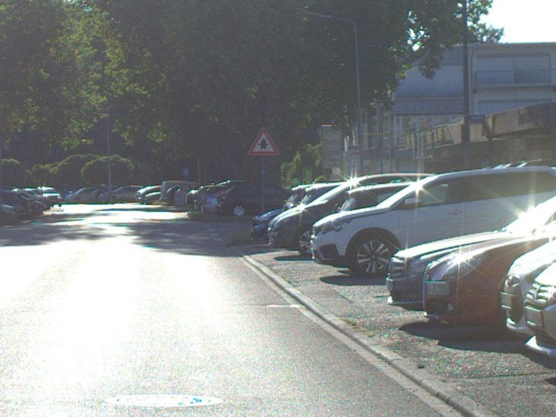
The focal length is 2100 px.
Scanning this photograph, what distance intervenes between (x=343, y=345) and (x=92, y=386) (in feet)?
18.9

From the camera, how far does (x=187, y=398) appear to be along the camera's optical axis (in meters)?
16.0

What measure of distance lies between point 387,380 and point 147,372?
2.08 m

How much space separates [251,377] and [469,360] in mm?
2262

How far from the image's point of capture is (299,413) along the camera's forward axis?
14.9 meters

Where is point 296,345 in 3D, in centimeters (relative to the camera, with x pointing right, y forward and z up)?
(18, 2175, -140)

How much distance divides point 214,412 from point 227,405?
0.48 feet

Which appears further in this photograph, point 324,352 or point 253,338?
point 253,338

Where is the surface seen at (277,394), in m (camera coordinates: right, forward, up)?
(0.00, 16.36, -1.43)

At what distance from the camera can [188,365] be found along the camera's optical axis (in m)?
18.9

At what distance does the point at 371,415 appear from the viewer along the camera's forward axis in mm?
14847

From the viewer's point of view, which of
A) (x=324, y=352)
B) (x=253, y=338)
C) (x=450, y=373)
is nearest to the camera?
(x=450, y=373)

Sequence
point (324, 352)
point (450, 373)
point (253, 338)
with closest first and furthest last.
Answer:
point (450, 373) < point (324, 352) < point (253, 338)

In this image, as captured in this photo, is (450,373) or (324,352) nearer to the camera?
(450,373)

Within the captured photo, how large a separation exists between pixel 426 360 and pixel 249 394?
3496 millimetres

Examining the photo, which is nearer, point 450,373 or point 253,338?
point 450,373

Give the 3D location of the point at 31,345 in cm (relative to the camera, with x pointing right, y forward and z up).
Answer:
(-249, 2111, -137)

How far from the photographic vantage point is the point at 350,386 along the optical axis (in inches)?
676

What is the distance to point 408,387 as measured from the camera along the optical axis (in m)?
17.2

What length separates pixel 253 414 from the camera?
14.7m

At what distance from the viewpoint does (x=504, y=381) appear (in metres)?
16.9

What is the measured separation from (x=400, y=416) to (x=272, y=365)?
4.44 metres

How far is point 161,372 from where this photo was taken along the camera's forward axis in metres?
18.2
